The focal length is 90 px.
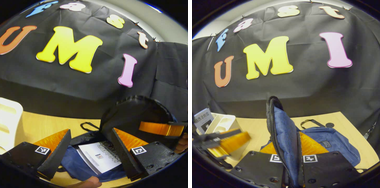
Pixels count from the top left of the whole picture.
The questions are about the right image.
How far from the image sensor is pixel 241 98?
24.13 inches

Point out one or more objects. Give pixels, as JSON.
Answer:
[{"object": "bookshelf", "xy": [221, 122]}, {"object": "grey book", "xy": [201, 119]}]

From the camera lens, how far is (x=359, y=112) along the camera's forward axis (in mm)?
452

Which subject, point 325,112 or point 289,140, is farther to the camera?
point 325,112

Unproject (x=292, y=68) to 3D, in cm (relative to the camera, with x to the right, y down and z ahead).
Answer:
(4.0, -18.4, 49.8)

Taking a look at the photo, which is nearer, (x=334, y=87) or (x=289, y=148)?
(x=289, y=148)

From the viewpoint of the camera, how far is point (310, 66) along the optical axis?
468mm

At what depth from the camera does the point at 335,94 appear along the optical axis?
1.609 feet

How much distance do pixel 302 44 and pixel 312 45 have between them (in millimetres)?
66

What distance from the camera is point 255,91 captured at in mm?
584

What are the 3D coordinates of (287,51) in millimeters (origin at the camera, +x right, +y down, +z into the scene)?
(2, -312, 477)

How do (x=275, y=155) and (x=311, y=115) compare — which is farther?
(x=311, y=115)

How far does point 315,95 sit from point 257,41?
2.057ft

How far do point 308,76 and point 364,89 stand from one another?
17.53 inches

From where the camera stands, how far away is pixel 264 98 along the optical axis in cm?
58.0

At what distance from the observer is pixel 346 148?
0.17 meters

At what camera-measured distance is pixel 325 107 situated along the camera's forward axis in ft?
1.80

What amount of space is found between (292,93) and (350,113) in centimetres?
49.8
